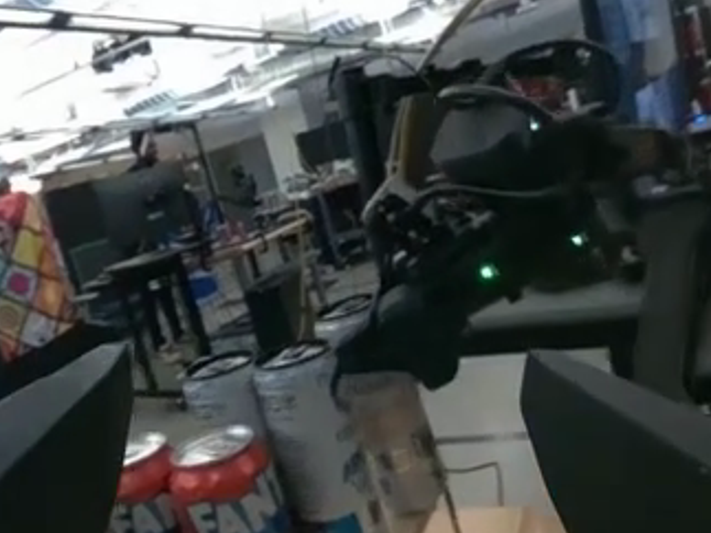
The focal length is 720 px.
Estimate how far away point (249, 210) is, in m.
5.112
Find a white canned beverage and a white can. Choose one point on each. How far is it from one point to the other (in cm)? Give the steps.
White canned beverage: pixel (216, 379), depth ≈ 47.9 cm
White can: pixel (381, 399), depth ≈ 51.4 cm
Offset in the image plane ≈ 11.8 cm
Depth offset = 51.4 - 47.9 = 3.5 cm
Total distance = √(offset in the image plane² + depth offset²) = √(11.8² + 3.5²) = 12.3 cm
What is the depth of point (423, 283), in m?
0.456
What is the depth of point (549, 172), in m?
0.435
